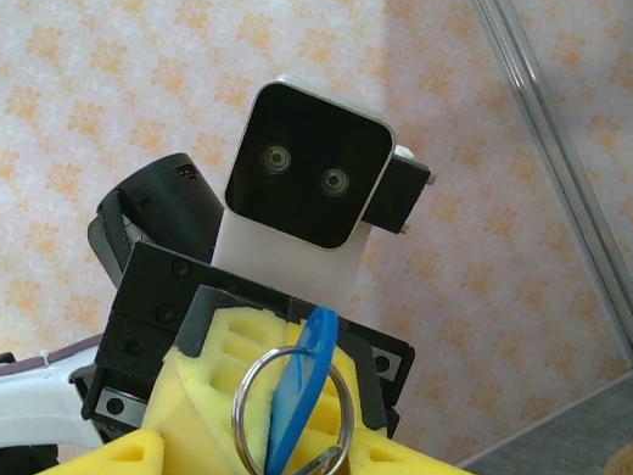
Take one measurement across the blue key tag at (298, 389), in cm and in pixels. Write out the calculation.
Physical size ≈ 2.9 cm
Opposite edges: (264, 467), (333, 312)
Size in pixels = √((333 − 264)² + (467 − 312)²) = 170 px
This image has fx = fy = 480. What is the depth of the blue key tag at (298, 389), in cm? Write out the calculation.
Depth = focal length × physical size / size in pixels = 480 × 2.9 / 170 = 8.2 cm
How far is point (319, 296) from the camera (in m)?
0.161
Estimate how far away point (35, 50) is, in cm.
68.8
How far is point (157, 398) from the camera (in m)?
0.098
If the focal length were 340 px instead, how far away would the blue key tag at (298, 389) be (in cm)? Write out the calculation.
Depth = focal length × physical size / size in pixels = 340 × 2.9 / 170 = 5.8 cm
